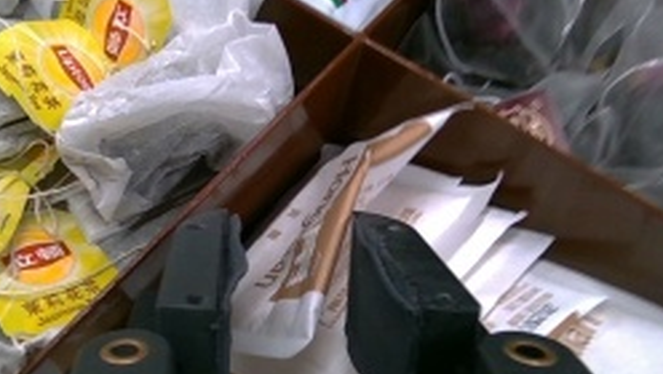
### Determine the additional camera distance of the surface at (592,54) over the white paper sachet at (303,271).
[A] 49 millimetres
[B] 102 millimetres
[A]

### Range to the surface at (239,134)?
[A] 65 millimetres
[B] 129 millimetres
[B]

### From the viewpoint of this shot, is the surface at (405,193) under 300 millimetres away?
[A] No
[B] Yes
[B]

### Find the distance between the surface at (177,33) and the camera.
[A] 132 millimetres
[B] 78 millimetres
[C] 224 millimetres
[A]

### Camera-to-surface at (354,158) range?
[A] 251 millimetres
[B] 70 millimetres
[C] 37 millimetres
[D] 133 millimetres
[D]

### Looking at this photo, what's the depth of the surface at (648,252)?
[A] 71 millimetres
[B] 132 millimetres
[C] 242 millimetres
[B]

